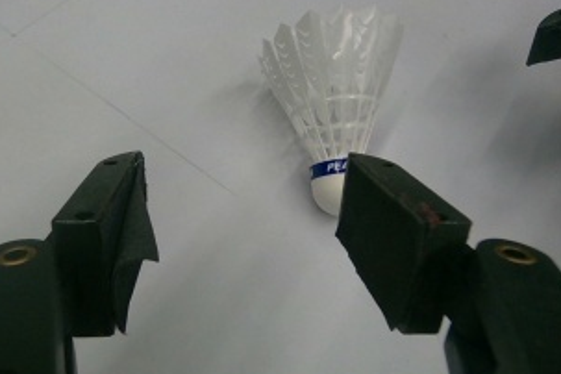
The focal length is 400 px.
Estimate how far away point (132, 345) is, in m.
0.150
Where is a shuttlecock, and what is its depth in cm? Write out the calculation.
Pixel: (334, 89)
Edges: (267, 84), (374, 119)
Size in pixels = √((374 − 267)² + (119 − 84)²) = 113 px
Real size ≈ 4.9 cm
Distance from the camera = focal length × real size / size in pixels = 400 × 4.9 / 113 = 17.3 cm
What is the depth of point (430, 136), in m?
0.212
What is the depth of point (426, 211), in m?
0.081
